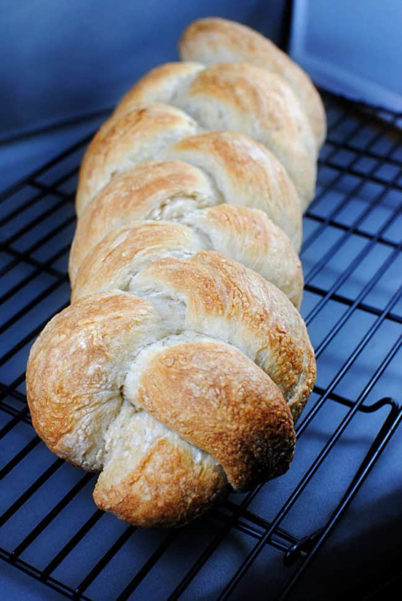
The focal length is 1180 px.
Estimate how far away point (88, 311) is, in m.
0.58
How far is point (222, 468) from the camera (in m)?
0.55
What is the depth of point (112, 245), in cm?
61.7
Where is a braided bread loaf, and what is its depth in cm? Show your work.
Location: (182, 294)
Endpoints: (145, 525), (227, 23)
Span in the image = sqrt((227 - 145)**2 + (525 - 23)**2) = 509 px
Real span ~ 25.0 cm
Depth = focal length * real span / span in the image = 1180 * 25.0 / 509 = 58.0 cm
